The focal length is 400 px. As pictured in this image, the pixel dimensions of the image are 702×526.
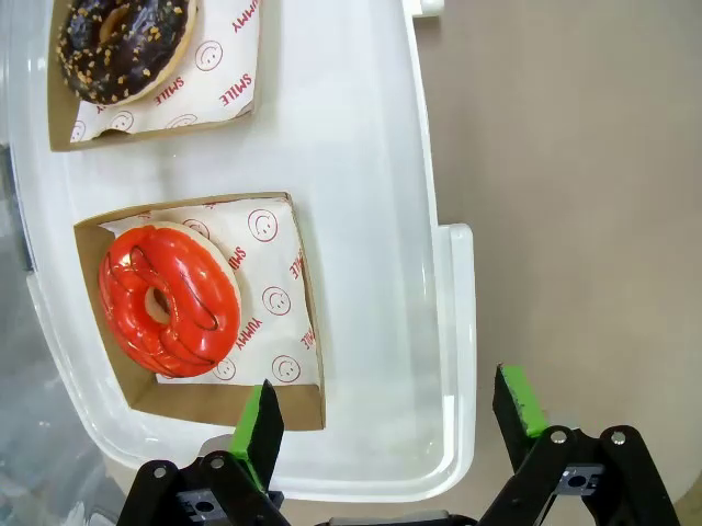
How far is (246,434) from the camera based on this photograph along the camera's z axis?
11.0 cm

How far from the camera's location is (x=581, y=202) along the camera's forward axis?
0.187 metres

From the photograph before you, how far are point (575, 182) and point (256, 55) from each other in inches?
6.96

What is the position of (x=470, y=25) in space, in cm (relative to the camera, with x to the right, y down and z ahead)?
(6.1, -12.3, 16.9)

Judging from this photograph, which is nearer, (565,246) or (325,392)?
(565,246)

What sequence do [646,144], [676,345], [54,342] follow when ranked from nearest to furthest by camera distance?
[646,144]
[676,345]
[54,342]

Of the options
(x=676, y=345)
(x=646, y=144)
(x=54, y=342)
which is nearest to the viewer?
(x=646, y=144)

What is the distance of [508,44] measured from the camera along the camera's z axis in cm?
16.9

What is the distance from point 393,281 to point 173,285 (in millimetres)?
114

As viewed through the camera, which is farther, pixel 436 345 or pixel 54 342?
pixel 54 342

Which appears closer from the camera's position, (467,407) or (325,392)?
(467,407)

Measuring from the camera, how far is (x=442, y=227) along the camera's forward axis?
17.9 cm

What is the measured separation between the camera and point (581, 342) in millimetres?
210

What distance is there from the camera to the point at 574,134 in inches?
6.99

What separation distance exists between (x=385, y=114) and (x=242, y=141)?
0.075 meters

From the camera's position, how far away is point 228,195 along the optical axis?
192mm

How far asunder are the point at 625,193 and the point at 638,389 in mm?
137

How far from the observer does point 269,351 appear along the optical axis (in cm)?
22.9

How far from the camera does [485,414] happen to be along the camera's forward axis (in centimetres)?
23.2

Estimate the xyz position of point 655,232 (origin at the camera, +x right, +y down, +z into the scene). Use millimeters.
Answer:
(180, -21, 184)

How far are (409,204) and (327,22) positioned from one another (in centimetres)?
10.2

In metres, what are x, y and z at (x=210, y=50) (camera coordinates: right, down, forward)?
(-0.072, -0.112, 0.175)

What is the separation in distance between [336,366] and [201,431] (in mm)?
118
